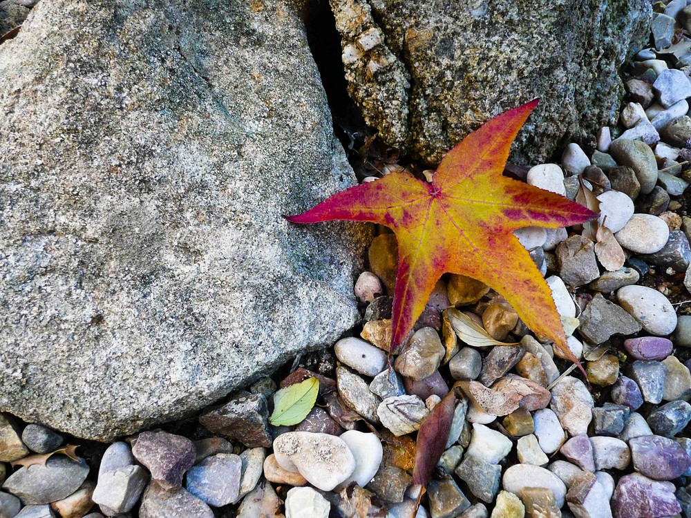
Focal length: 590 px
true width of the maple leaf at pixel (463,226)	13.1 centimetres.
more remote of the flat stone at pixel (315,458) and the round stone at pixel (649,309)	The round stone.
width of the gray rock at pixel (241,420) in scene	2.8 centimetres.
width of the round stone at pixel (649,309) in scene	1.8 centimetres.
